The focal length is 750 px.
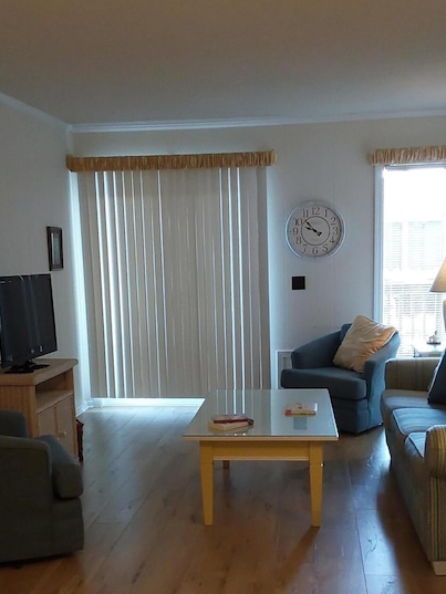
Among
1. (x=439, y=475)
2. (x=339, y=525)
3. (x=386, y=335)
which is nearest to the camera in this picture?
(x=439, y=475)

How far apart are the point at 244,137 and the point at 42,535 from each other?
4307mm

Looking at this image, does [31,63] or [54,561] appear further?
[31,63]

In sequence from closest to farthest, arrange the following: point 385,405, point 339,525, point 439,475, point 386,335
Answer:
point 439,475 < point 339,525 < point 385,405 < point 386,335

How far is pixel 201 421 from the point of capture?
4037 mm

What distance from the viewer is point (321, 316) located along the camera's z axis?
6.76 meters

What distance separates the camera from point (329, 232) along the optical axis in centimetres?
667

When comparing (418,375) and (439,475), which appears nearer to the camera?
(439,475)

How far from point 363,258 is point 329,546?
3542mm

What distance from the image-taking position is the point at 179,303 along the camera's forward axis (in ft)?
22.4

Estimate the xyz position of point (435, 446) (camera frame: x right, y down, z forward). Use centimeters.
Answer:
(88, 62, 310)

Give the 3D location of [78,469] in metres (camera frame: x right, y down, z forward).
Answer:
(-0.68, 0.81, 3.46)

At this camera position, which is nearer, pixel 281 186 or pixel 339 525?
pixel 339 525

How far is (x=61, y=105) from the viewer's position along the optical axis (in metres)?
5.77

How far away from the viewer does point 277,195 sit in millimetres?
6711

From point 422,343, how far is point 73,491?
4.06 metres

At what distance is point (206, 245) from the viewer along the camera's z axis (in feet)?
22.2

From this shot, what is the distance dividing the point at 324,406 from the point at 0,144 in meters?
2.89

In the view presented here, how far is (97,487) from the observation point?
455 centimetres

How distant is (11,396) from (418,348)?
3.67 meters

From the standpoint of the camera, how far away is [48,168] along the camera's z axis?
624 centimetres

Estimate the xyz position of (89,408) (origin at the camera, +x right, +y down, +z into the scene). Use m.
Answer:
(-1.25, 1.04, 6.92)

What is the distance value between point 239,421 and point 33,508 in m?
1.15
